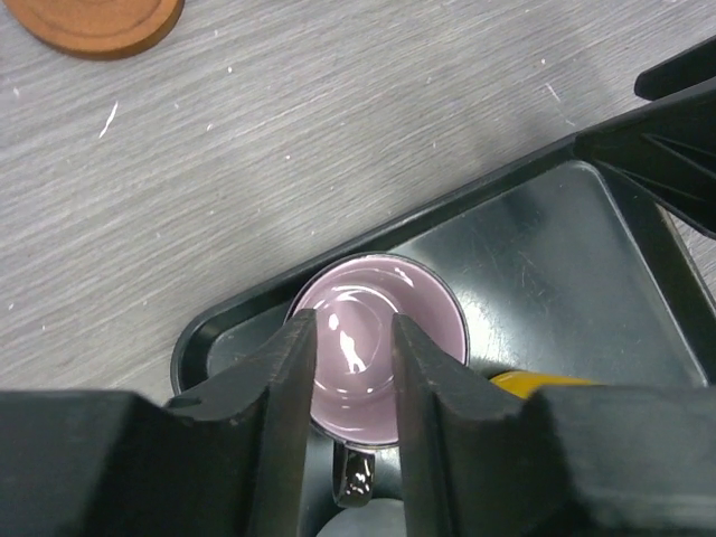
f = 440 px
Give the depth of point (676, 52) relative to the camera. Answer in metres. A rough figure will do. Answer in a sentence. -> From the viewpoint of this photo, point (676, 52) is 0.35 metres away.
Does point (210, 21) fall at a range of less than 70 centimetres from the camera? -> Yes.
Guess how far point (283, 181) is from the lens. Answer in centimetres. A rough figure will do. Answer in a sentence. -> The z-distance from the camera to point (283, 181) is 29 centimetres.
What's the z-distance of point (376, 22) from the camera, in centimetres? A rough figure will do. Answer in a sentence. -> The distance between the lens and point (376, 22) is 31 centimetres.
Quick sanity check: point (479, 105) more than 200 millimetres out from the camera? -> Yes.
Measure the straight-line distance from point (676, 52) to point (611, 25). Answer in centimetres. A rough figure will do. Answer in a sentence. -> Point (611, 25) lies at a distance from point (676, 52) of about 6 centimetres.
